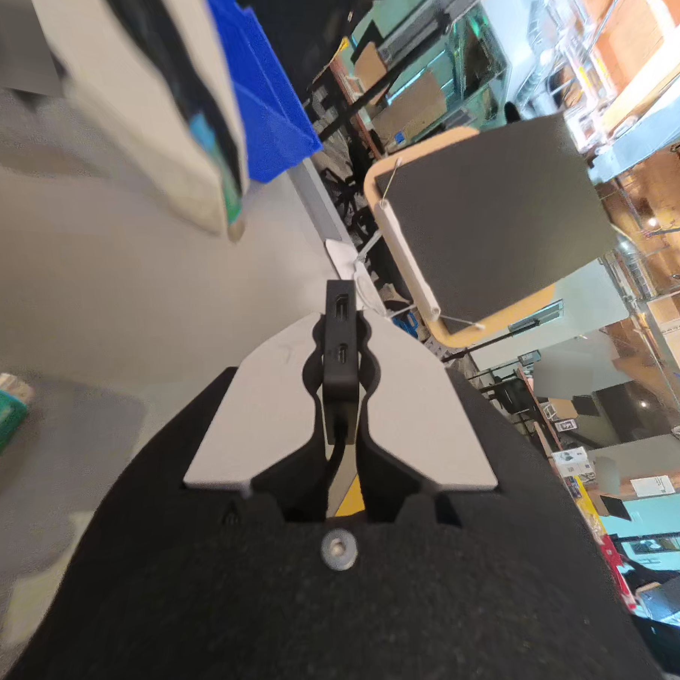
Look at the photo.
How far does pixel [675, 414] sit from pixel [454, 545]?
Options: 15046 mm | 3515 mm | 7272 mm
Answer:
7272 mm
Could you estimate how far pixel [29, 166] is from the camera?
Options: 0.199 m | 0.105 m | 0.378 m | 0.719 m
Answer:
0.199 m
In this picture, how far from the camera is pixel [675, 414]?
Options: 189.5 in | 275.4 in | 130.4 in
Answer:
189.5 in
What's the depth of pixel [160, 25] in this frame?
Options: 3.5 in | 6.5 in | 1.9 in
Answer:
3.5 in
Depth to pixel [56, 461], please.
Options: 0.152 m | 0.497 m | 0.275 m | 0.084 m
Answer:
0.152 m
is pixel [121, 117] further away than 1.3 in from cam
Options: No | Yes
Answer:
Yes
